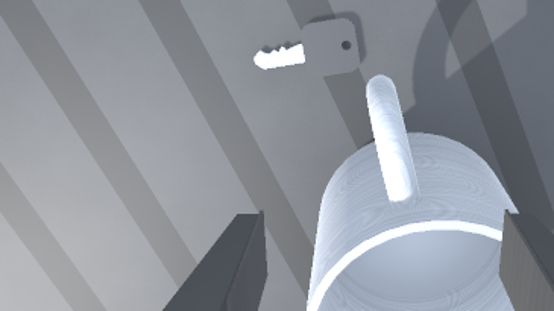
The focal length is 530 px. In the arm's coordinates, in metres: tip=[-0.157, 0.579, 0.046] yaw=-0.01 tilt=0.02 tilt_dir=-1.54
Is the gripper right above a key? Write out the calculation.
Key: pixel (319, 49)
Spot straight below the gripper: (369, 95)
Offset right in the image ≈ -0.020 m
Offset up in the image ≈ 0.020 m
Image right, in the arm's axes = (cos(yaw), sin(yaw)) = (cos(-0.01), sin(-0.01)) = (1.000, -0.010)
Image up, in the arm's axes = (-sin(yaw), cos(yaw)) = (0.010, 1.000)
Move = offset right * image right + offset up * image up = -0.020 * (1.000, -0.010) + 0.020 * (0.010, 1.000) = (-0.020, 0.020) m
New position = tip + move = (-0.157, 0.579) + (-0.020, 0.020) = (-0.177, 0.599) m
Length of the move = sqrt((-0.020)^2 + 0.020^2) = 0.028 m
Lined up (within 0.02 m)? 0.028 >= 0.02, so no
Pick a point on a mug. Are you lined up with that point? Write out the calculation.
Mug: pixel (416, 295)
Spot straight below the gripper: (369, 95)
Offset right in the image ≈ 0.023 m
Offset up in the image ≈ -0.097 m
Image right, in the arm's axes = (cos(yaw), sin(yaw)) = (cos(-0.01), sin(-0.01)) = (1.000, -0.010)
Image up, in the arm's axes = (-sin(yaw), cos(yaw)) = (0.010, 1.000)
Move = offset right * image right + offset up * image up = 0.023 * (1.000, -0.010) + (-0.097) * (0.010, 1.000) = (0.022, -0.097) m
New position = tip + move = (-0.157, 0.579) + (0.022, -0.097) = (-0.135, 0.482) m
Length of the move = sqrt(0.022^2 + (-0.097)^2) = 0.099 m
Lined up (within 0.02 m)? 0.099 >= 0.02, so no
